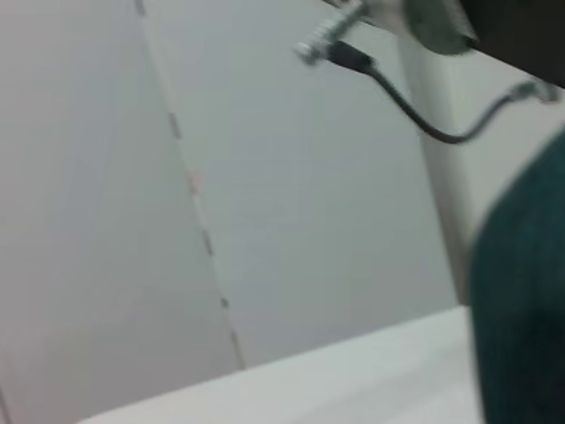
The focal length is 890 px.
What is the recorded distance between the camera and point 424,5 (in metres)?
0.356

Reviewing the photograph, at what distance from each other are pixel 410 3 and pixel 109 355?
1.073 m

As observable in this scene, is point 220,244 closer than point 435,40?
No

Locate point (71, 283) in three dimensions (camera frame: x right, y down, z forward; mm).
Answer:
(-305, 104, 1315)

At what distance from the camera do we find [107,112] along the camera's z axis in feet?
4.100

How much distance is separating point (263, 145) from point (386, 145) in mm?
173

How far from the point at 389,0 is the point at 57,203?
998 mm

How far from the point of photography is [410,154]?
47.03 inches

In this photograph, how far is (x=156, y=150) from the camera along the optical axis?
1.261m

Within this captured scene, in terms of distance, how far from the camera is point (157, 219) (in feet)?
4.236

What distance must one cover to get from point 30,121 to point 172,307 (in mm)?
332

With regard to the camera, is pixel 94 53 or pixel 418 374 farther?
pixel 94 53

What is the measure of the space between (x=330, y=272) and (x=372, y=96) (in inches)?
10.33

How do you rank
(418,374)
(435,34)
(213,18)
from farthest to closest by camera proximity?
(213,18) > (418,374) > (435,34)

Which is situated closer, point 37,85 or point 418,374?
point 418,374

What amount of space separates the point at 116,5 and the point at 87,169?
233mm

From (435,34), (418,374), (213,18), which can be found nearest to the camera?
(435,34)

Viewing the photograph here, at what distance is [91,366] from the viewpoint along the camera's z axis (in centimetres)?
134.3

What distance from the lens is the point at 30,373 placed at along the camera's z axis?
133.6cm

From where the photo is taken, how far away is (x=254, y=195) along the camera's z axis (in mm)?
1268

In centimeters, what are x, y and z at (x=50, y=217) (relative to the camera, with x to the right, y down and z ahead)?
(-32.8, 0.8, 129.1)

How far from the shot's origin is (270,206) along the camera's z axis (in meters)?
1.266

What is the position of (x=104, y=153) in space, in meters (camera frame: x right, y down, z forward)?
(-0.248, -0.082, 1.267)
